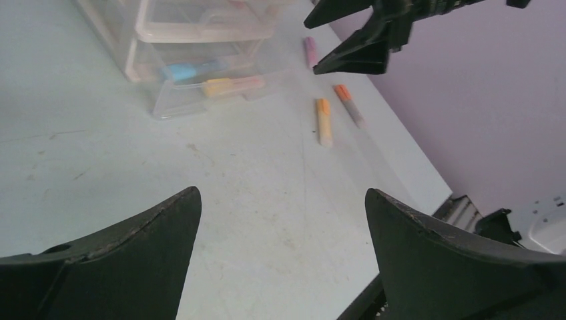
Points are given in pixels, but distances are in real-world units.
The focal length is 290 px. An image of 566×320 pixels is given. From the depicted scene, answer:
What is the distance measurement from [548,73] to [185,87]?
0.730 meters

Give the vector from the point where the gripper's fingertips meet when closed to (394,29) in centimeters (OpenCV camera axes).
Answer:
(9.7, -13.2, 9.6)

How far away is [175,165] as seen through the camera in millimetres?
333

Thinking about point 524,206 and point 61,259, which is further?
point 524,206

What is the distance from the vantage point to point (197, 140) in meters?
0.368

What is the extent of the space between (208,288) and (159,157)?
0.505 ft

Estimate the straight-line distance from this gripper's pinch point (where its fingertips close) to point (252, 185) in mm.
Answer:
236

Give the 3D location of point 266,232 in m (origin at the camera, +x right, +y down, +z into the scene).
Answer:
(-0.022, 0.088, 0.355)

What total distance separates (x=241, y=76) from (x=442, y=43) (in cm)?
54.4

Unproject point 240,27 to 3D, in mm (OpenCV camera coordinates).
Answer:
(-63, -193, 413)

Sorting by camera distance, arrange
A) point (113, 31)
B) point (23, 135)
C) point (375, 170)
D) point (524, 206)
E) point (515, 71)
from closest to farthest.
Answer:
point (23, 135) < point (113, 31) < point (524, 206) < point (375, 170) < point (515, 71)

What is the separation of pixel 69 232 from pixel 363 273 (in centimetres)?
35.6

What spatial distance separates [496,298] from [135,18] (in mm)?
364

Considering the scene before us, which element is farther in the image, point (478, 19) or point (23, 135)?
point (478, 19)

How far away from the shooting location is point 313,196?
1.426ft

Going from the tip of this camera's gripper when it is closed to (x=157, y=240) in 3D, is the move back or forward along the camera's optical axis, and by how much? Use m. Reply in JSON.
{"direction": "back", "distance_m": 0.049}

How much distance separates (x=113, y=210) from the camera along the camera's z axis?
271 millimetres

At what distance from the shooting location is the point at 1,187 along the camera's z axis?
0.234 meters

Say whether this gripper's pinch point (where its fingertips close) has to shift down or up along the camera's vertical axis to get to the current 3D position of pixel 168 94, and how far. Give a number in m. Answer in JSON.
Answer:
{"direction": "up", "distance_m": 0.098}

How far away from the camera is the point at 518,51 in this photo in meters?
0.624

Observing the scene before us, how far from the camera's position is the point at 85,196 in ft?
0.867

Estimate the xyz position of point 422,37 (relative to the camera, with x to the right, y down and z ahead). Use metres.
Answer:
(0.359, -0.322, 0.742)

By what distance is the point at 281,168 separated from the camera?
42.7 centimetres

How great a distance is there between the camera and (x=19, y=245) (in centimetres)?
22.2

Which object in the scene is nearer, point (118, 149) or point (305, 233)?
point (118, 149)

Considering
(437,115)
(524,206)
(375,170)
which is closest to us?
(524,206)

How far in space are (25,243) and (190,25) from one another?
27.8cm
